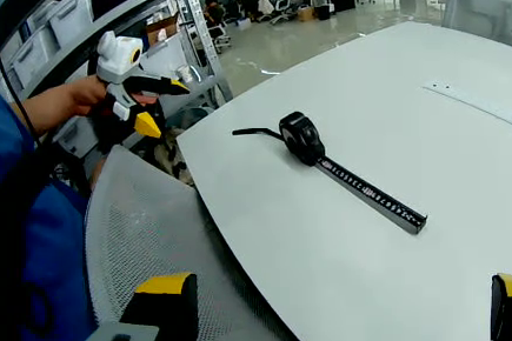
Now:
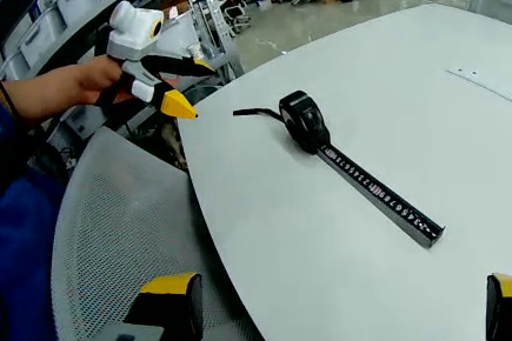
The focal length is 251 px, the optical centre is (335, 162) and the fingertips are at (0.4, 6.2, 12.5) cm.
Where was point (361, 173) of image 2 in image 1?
[354, 179]
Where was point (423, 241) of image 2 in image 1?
[411, 229]
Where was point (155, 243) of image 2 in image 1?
[174, 249]
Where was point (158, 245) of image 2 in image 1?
[177, 250]
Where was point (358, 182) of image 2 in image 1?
[353, 187]
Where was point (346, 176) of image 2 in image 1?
[342, 183]
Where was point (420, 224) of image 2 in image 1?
[407, 215]
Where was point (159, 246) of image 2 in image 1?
[178, 251]
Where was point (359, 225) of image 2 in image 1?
[357, 221]
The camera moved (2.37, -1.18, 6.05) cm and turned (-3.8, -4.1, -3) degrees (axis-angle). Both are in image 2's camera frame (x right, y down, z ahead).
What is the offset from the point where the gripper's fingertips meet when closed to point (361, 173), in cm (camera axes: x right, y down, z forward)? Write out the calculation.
Same point in image 1: (354, 179)
Lens distortion: too large to triangulate
Estimated depth ≈ 34.0 cm
Right of the camera = (x − centre x) × depth ÷ focal length = (361 − 335) × 34.0 ÷ 251 = 3.5 cm
Down from the camera = (y − centre y) × depth ÷ focal length = (173 − 162) × 34.0 ÷ 251 = 1.5 cm
Offset = (right, down, depth) − fingertips = (3.5, 1.5, 34.0) − (0.4, 6.2, 12.5) = (3.1, -4.7, 21.5) cm
If I closed now, would that point be between the fingertips? no
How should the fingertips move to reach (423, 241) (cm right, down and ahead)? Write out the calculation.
Same point in image 1: (411, 229)
Lens distortion: small
Without the rotation = (411, 229) rotated by (3.8, 4.1, 3) degrees = (426, 217)
Parallax in y = 217 − 241 = -24 px
Pixels from centre = 217 − 162 = 55 px
Depth = (focal length × move down − pixels from centre × move ahead) ÷ parallax = (251 × (-1.18) − 55 × 6.05) ÷ (-24) = (-296.18 − 332.75) ÷ (-24) = -628.93 ÷ (-24) = 26.2 cm
Right of the camera ≈ 9.9 cm
Down from the camera ≈ 9.0 cm
Offset = (right, down, depth) − fingertips = (9.9, 9.0, 26.2) − (0.4, 6.2, 12.5) = (9.5, 2.8, 13.7) cm
If I closed now, would that point be between the fingertips? no
